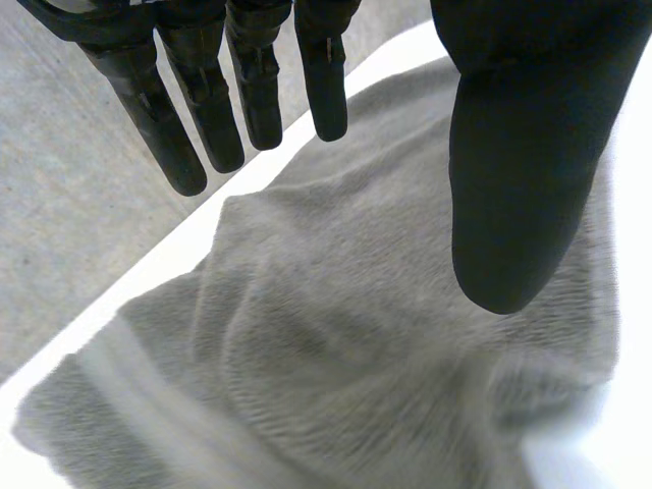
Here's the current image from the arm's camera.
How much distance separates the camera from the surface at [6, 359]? around 52.4 centimeters
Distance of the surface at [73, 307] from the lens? around 56.9 centimeters
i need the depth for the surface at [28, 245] around 53.2 centimeters
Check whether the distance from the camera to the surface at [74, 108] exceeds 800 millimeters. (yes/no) no
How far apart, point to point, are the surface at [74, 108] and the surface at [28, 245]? around 19.9 centimeters
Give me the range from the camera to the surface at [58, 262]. around 55.4 centimeters
